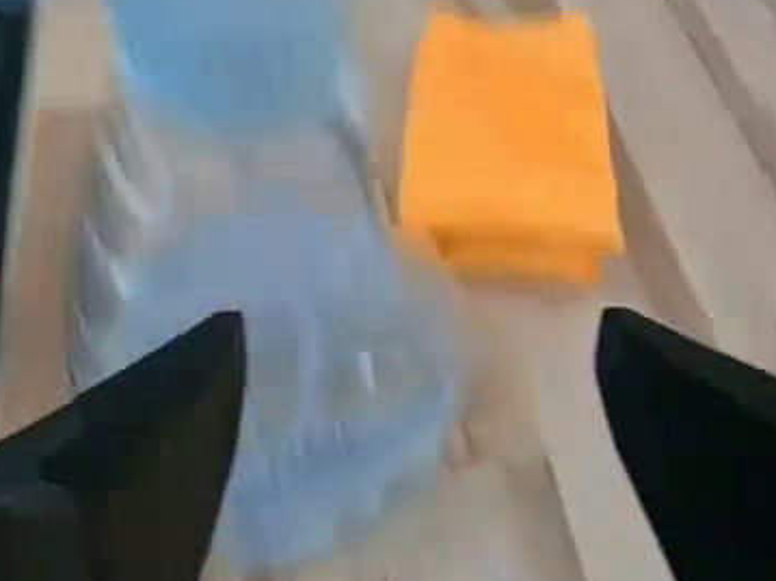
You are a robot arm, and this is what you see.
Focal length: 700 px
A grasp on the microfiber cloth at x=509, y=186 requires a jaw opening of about 9.8 cm.
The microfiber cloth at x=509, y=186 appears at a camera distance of 32.7 cm.
